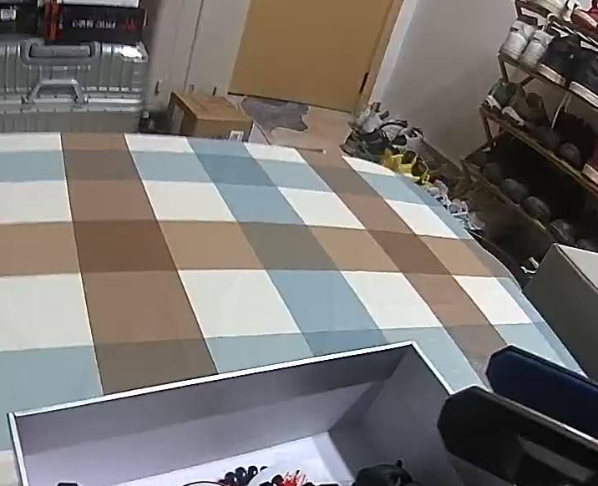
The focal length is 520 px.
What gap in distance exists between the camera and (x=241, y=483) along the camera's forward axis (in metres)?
0.204

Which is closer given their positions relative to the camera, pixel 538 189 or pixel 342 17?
pixel 538 189

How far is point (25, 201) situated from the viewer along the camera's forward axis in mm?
347

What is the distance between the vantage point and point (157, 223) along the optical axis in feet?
1.222

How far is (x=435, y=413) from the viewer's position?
0.737 feet

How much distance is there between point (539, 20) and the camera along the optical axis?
145.1 cm

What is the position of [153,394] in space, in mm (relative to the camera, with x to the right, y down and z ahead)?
(-50, 51, 166)

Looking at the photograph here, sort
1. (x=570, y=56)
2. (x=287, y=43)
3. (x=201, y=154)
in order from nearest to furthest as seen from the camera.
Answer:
(x=201, y=154), (x=570, y=56), (x=287, y=43)

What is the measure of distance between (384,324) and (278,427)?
154 millimetres

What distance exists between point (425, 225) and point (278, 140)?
138.0cm

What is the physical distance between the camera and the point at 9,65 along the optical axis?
1.094 metres

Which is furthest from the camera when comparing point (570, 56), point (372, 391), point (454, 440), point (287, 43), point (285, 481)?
point (287, 43)

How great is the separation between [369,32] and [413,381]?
2338 mm

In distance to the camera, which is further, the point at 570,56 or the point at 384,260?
the point at 570,56

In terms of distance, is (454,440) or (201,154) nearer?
(454,440)

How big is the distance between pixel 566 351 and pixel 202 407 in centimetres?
38.2

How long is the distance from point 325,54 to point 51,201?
6.947ft

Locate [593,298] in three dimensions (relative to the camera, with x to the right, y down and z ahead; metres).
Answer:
(0.301, 0.036, 0.462)

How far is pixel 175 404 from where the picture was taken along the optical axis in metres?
0.175

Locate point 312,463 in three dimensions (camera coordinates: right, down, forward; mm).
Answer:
(9, 106, 235)

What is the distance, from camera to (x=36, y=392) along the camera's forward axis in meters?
0.215

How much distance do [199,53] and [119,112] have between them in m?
0.367

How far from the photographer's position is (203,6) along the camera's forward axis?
56.17 inches
